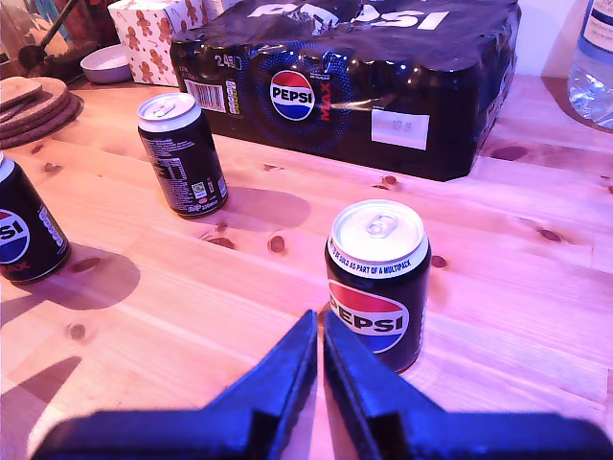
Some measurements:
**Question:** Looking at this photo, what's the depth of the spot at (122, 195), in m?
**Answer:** 0.512 m

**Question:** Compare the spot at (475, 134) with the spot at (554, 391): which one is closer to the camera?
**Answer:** the spot at (554, 391)

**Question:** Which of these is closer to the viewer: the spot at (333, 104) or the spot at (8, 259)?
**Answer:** the spot at (8, 259)

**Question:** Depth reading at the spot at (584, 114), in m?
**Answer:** 0.517 m

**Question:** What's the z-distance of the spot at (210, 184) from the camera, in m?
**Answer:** 0.445 m

